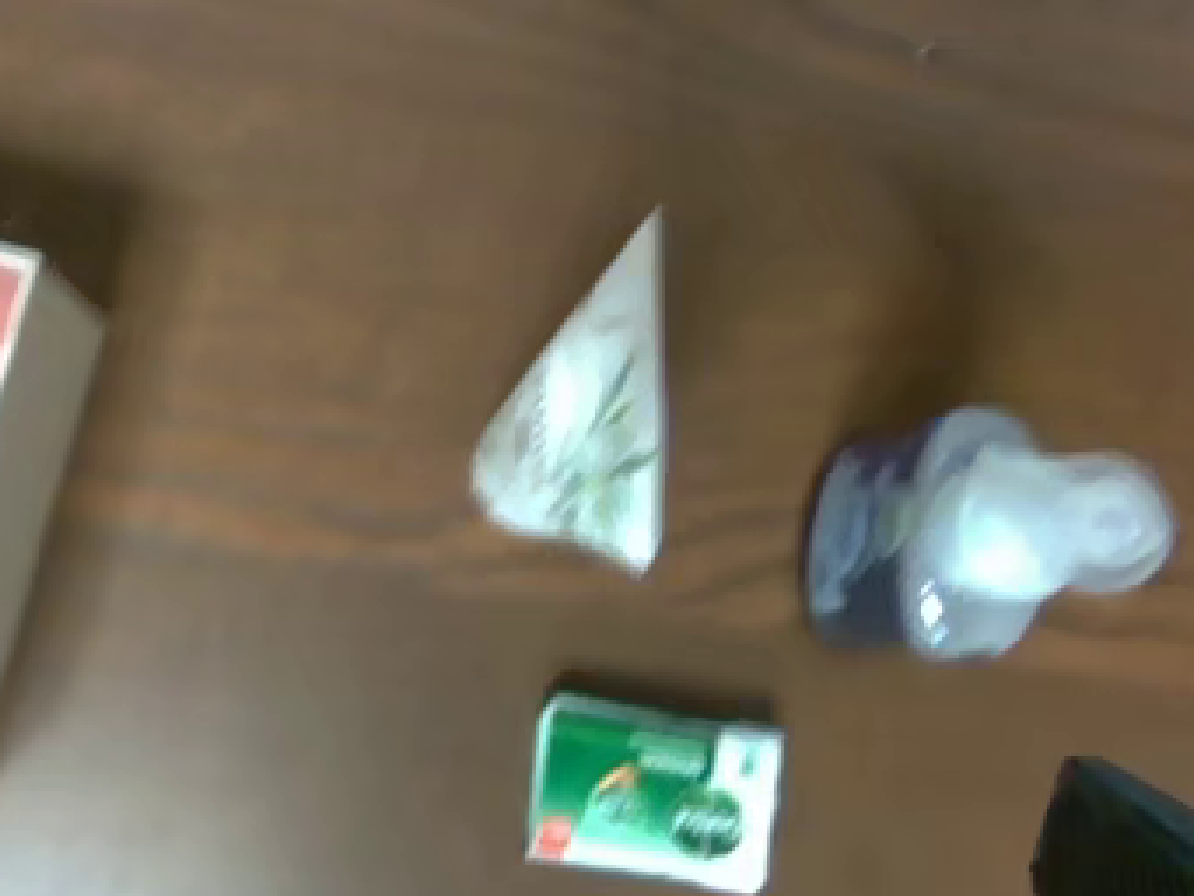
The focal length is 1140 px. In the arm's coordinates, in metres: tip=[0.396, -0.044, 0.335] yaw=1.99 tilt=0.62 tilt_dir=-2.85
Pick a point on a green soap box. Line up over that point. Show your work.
Green soap box: at (653, 782)
Spot straight below the gripper: (402, 687)
Offset right in the image ~ 0.089 m
Offset up in the image ~ -0.032 m
Image right, in the arm's axes = (cos(yaw), sin(yaw)) = (cos(1.99), sin(1.99)) = (-0.407, 0.913)
Image up, in the arm's axes = (-sin(yaw), cos(yaw)) = (-0.913, -0.407)
Move = offset right * image right + offset up * image up = 0.089 * (-0.407, 0.913) + (-0.032) * (-0.913, -0.407) = (-0.007, 0.094) m
New position = tip + move = (0.396, -0.044) + (-0.007, 0.094) = (0.389, 0.050) m
Distance to move = sqrt((-0.007)**2 + 0.094**2) = 0.094 m
Already lined up (within 0.02 m)? 0.094 >= 0.02, so no
